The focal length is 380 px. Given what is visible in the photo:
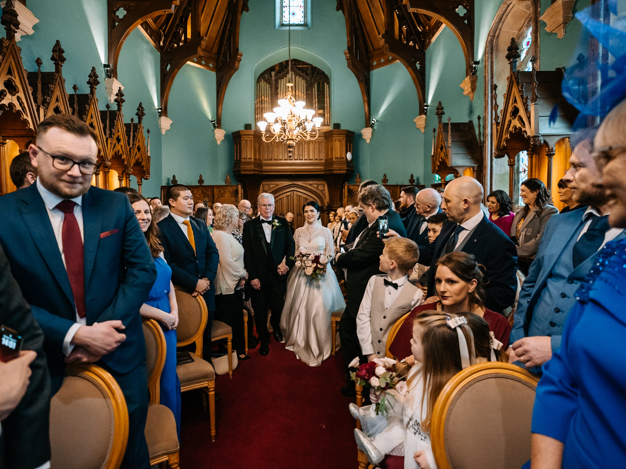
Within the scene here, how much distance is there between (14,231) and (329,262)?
3.39m

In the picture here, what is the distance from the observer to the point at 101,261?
4.86ft

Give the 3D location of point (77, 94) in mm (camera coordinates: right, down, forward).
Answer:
(-3820, -2279, 6050)

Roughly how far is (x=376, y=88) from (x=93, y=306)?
12.5 meters

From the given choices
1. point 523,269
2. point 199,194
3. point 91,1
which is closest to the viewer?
point 523,269

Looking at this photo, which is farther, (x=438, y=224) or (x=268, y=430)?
(x=438, y=224)

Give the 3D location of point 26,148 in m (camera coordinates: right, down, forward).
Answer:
(-3.25, -0.98, 4.21)

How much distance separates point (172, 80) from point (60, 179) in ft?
35.4

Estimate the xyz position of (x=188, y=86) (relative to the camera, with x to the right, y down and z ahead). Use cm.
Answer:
(-386, -459, 1156)

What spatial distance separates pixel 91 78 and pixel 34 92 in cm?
100

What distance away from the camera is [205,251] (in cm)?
356

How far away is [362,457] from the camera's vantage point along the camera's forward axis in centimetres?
188

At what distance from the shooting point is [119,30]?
7.72 meters

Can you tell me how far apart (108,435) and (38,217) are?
2.72ft

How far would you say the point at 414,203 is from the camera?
17.0 feet

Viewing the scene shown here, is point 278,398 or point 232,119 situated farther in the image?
point 232,119

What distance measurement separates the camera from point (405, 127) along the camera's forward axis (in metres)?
11.9

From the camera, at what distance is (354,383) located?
11.0 feet

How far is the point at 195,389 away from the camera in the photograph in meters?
2.77

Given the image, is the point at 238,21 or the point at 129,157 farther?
the point at 238,21

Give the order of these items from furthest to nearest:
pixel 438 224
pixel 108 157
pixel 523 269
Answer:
pixel 108 157 > pixel 523 269 > pixel 438 224

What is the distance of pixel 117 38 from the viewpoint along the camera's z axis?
773 cm

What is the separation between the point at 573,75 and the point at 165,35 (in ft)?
39.6
